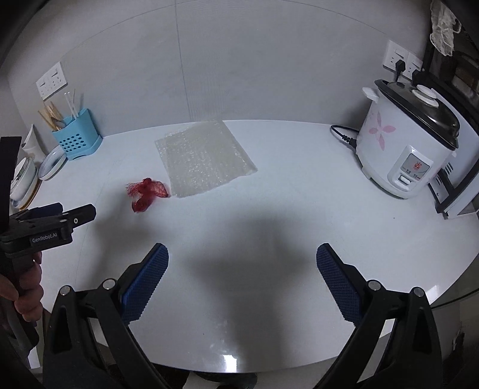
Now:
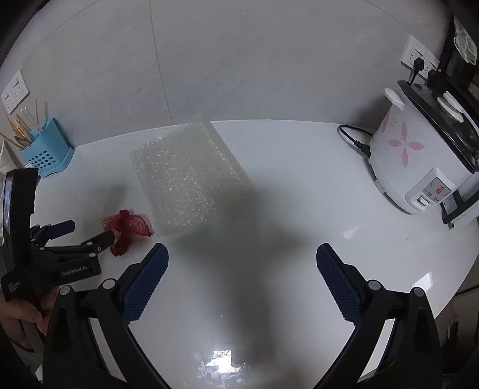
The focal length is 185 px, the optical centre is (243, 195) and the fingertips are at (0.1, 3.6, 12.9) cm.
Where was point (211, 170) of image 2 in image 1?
[220, 154]
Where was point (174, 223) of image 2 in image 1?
[189, 189]
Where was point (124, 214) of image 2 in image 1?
[147, 181]
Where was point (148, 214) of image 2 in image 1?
[167, 182]
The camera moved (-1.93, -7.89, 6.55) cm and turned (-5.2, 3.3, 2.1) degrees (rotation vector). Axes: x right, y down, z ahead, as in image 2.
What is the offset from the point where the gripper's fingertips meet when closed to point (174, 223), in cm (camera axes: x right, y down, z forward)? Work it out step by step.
Same point in image 1: (189, 189)
Lens distortion: small
With the camera's turn undone = (189, 189) rotated by (5.2, -3.3, -2.1) degrees = (176, 174)
Disparity in y = 174 − 223 = -49 px
Pixels from centre = 174 − 195 = -21 px
Depth = (focal length × move down − pixels from centre × move ahead) / disparity = (185 × (-7.89) − (-21) × 6.55) / (-49) = (-1459.65 − (-137.55)) / (-49) = -1322.1 / (-49) = 27.0 cm
Right of the camera ≈ -10.6 cm
Down from the camera ≈ 4.4 cm
From the fingertips = (right, down, depth) − fingertips = (-10.6, 4.4, 27.0) − (0.1, 3.6, 12.9) = (-10.7, 0.8, 14.1) cm
Between the fingers? no
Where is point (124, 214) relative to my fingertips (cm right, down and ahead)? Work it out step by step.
Same point in image 1: (147, 181)
Lens distortion: too large to triangulate
Depth by eye ≈ 24.4 cm
Right of the camera ≈ -18.6 cm
Down from the camera ≈ 3.0 cm
From the fingertips = (right, down, depth) − fingertips = (-18.6, 3.0, 24.4) − (0.1, 3.6, 12.9) = (-18.7, -0.6, 11.5) cm
Between the fingers? no
